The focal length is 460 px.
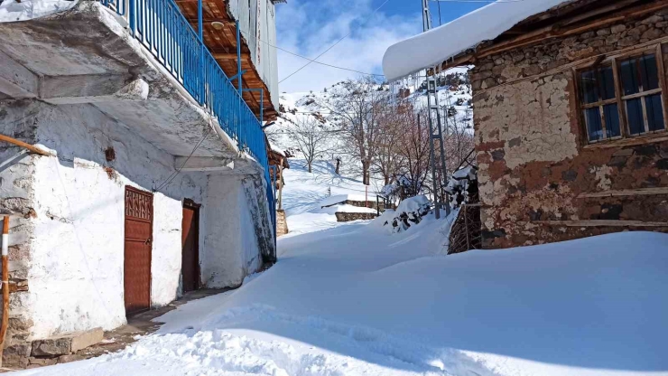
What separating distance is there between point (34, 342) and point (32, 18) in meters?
2.80

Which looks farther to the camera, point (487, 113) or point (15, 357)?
point (487, 113)

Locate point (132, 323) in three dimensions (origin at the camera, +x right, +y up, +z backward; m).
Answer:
(-2.60, -1.74, -5.93)

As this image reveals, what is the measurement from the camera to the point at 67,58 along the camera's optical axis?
3.98 metres

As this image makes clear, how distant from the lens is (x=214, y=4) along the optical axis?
325 inches

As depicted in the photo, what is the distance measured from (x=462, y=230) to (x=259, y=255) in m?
5.20

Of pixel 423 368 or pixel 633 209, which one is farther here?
pixel 633 209

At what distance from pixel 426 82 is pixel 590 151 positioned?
560cm

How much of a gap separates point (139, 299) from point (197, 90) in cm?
312

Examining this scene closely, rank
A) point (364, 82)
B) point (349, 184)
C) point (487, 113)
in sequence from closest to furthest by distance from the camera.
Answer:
point (487, 113)
point (349, 184)
point (364, 82)

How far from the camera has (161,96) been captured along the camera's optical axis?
4.98 meters

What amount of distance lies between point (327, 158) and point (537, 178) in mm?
41627

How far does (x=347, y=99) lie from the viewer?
47938 millimetres

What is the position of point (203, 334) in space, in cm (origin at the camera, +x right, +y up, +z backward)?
(-135, -152, -477)

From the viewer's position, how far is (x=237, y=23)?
8.78 m

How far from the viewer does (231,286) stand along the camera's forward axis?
9445 millimetres

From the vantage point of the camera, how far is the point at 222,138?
6852mm

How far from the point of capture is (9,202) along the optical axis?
14.0 ft

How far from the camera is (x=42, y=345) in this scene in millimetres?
4160

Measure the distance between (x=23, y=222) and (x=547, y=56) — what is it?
6.45 metres

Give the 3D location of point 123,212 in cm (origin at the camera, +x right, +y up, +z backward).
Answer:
(-278, -33, -608)

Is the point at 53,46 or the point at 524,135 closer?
the point at 53,46

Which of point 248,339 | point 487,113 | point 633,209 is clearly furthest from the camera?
point 487,113
